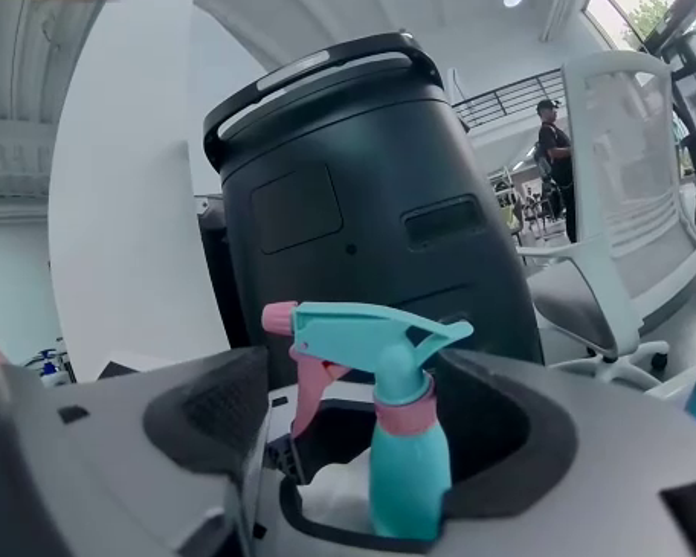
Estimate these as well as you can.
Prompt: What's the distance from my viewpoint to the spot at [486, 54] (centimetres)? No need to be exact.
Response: roughly 316 cm

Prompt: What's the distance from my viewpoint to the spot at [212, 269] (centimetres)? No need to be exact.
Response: roughly 65 cm

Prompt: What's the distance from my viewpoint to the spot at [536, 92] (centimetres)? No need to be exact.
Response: roughly 322 cm

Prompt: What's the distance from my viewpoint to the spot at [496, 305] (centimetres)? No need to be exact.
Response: roughly 33 cm

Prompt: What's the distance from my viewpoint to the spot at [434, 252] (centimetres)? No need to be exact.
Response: roughly 33 cm

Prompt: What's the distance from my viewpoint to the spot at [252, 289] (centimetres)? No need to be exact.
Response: roughly 42 cm

